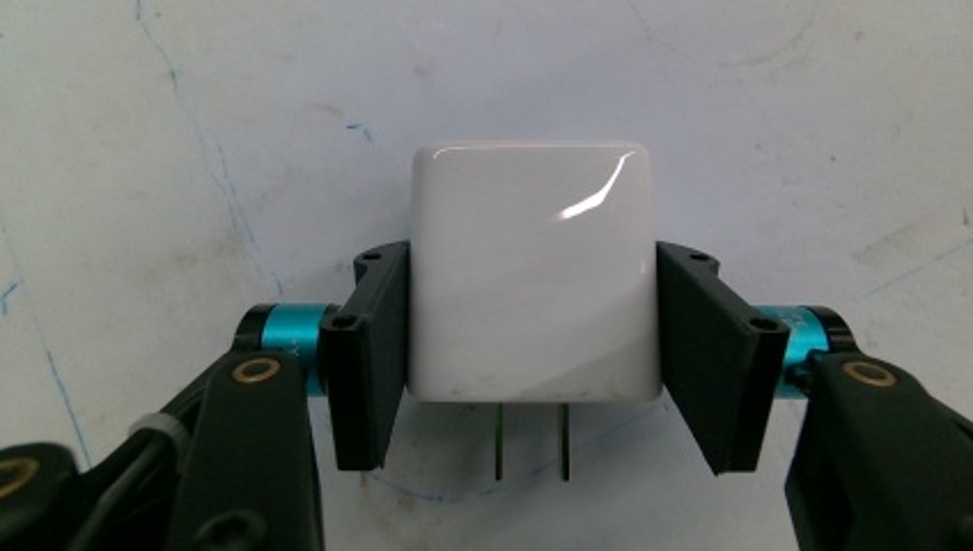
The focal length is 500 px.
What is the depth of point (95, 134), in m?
0.125
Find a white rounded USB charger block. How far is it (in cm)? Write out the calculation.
Location: (535, 327)
Endpoints: (534, 143), (534, 400)
Apparent span = 400 - 143 = 257 px
Physical span ≈ 4.3 cm
Distance from the camera = focal length · physical span / apparent span = 500 · 4.3 / 257 = 8.4 cm
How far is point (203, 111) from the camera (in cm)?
12.5
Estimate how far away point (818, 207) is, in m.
0.117
